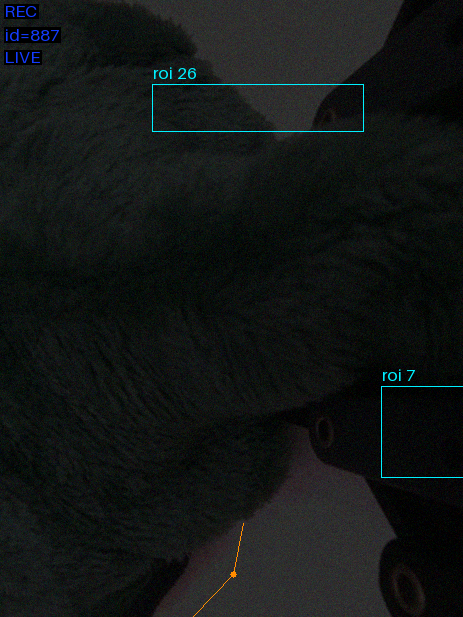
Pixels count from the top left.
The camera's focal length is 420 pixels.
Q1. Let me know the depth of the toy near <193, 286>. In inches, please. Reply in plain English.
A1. About 2.7 inches from the camera.

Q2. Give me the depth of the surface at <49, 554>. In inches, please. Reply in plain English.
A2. The surface at <49, 554> sits about 3.0 inches away.

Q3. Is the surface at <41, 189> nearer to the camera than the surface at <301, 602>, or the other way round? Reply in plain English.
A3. The closer one is the surface at <41, 189>.

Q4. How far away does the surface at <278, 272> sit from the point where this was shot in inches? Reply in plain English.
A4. About 2.6 inches.

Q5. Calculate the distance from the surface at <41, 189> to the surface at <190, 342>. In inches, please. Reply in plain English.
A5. Looks like 1.5 inches.

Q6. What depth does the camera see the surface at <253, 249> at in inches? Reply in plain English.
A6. It's about 2.7 inches away.

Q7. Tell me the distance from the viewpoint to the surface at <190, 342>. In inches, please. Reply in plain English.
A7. That's 2.8 inches.

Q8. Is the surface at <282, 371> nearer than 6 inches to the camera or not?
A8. yep

